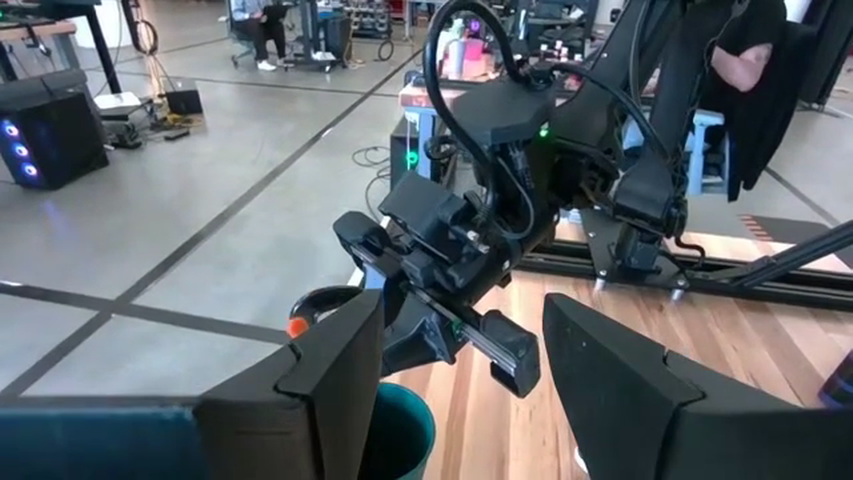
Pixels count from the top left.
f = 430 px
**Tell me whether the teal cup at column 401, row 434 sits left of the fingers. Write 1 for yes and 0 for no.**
1

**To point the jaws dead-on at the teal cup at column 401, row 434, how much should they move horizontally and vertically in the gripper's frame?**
left by 1.3 inches, down by 7.9 inches

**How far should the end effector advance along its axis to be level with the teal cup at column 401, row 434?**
6.6 inches

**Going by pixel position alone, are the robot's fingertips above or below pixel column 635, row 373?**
above

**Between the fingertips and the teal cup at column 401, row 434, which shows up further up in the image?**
the fingertips

